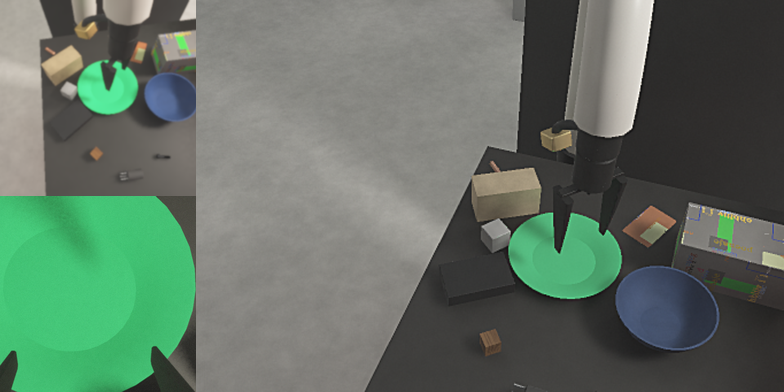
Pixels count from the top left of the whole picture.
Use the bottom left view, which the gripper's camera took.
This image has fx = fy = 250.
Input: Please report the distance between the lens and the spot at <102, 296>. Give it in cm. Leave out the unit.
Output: 19.5
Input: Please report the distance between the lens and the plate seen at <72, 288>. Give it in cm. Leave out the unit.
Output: 19.1
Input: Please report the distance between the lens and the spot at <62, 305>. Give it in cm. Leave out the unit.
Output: 19.6
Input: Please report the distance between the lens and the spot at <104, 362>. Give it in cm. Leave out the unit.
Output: 20.9
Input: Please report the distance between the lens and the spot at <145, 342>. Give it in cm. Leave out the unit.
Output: 20.1
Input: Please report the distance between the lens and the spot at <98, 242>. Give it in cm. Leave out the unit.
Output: 18.0
